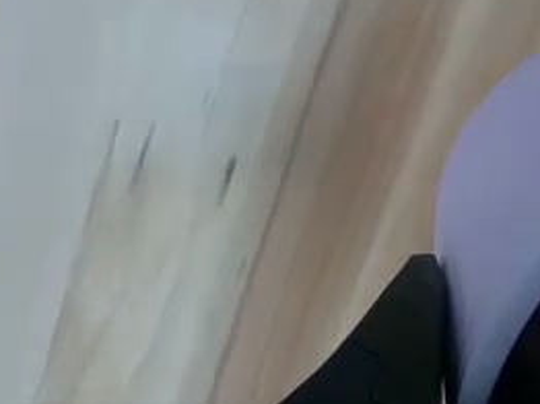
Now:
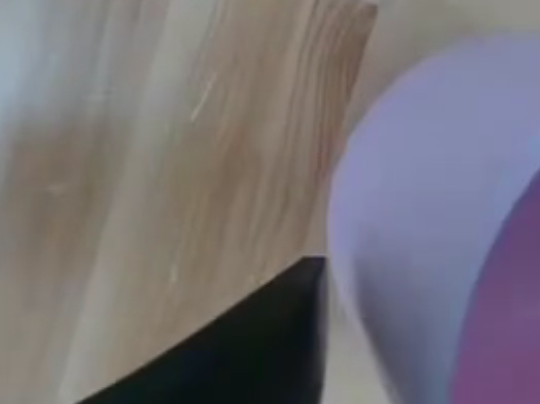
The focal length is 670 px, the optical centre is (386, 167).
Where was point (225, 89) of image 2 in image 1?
[515, 18]
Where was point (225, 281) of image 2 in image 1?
hidden
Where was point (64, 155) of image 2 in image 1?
[402, 59]
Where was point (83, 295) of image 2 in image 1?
[403, 161]
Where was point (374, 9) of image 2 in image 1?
out of view
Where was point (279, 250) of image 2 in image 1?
out of view
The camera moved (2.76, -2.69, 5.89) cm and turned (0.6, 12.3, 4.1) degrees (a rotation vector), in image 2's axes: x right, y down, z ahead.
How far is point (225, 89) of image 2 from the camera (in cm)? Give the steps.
Match in image 1: (515, 18)
Lens distortion: small
With the camera's turn undone = (515, 18) rotated by (-0.6, -12.3, -4.1) degrees = (359, 24)
Disparity in x = 359 − 225 = 134 px
Pixels from centre = 359 − 386 = -27 px
Depth = (focal length × move right − pixels from centre × move ahead) ÷ disparity = (670 × 2.76 − (-27) × 5.89) ÷ 134 = (1849.2 − (-159.03)) ÷ 134 = 2008.23 ÷ 134 = 15.0 cm
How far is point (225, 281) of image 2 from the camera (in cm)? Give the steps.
Match in image 1: hidden, so can't triangulate
Estimated depth ≈ 15.5 cm
